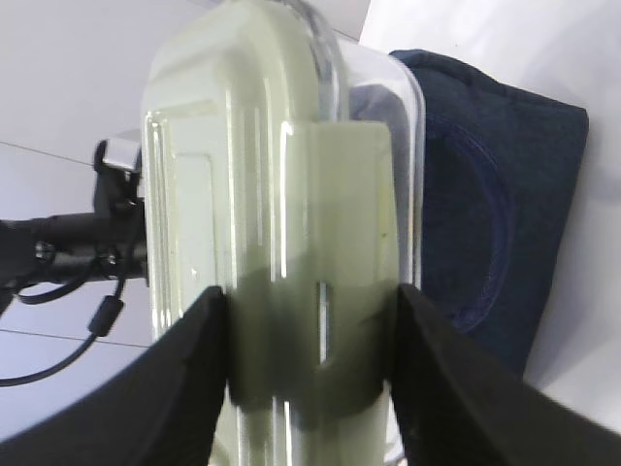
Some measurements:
1. Say the depth of the spot at (434, 195). (in cm)
29.7 centimeters.
2. depth of the spot at (233, 63)
(in cm)
10.7 centimeters.
3. i need the depth for the spot at (267, 402)
(in cm)
10.7 centimeters.
4. Judging by depth only, is the spot at (250, 338) nearer to the viewer than the spot at (164, 259)? (yes/no)
Yes.
5. Check whether the distance from the camera to the spot at (245, 132) exceeds 5 centimeters. (yes/no)
Yes.
6. What's the depth to the spot at (257, 377), in cm?
10.7 centimeters.
